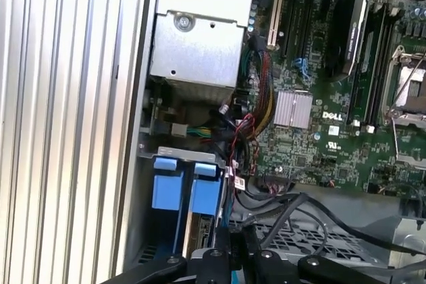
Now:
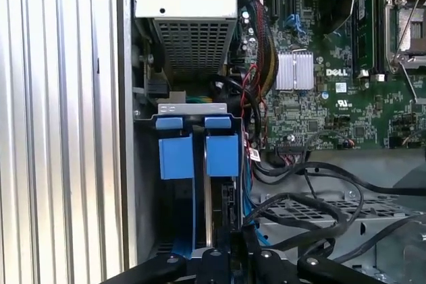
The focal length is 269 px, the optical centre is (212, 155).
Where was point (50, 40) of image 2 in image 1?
[77, 45]
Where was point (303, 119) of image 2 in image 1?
[293, 153]
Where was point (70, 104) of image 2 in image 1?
[87, 106]
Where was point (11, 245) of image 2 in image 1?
[19, 221]
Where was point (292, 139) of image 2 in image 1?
[280, 171]
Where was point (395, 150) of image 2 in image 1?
[373, 195]
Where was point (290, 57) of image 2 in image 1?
[291, 96]
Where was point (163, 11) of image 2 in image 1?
[173, 72]
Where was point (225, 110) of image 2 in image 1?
[213, 159]
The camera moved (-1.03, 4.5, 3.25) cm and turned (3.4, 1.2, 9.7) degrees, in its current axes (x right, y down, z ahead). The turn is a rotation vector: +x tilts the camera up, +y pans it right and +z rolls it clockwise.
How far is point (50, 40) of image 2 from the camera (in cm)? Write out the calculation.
Same point in image 1: (77, 45)
Lens distortion: small
Corrected for the turn = (77, 45) rotated by (-3.4, -1.2, -9.7) degrees = (57, 86)
Disparity in y = 86 − 40 = 46 px
Pixels from centre = 86 − 155 = -69 px
Depth = (focal length × move down − pixels from centre × move ahead) / disparity = (269 × 4.5 − (-69) × 3.25) / 46 = (1210.5 − (-224.25)) / 46 = 1434.75 / 46 = 31.2 cm
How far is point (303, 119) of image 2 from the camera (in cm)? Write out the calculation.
Same point in image 1: (293, 153)
Lens distortion: small
Corrected for the turn = (293, 153) rotated by (-3.4, -1.2, -9.7) degrees = (287, 156)
Disparity in y = 156 − 119 = 37 px
Pixels from centre = 156 − 155 = 1 px
Depth = (focal length × move down − pixels from centre × move ahead) / disparity = (269 × 4.5 − 1 × 3.25) / 37 = (1210.5 − 3.25) / 37 = 1207.25 / 37 = 32.6 cm
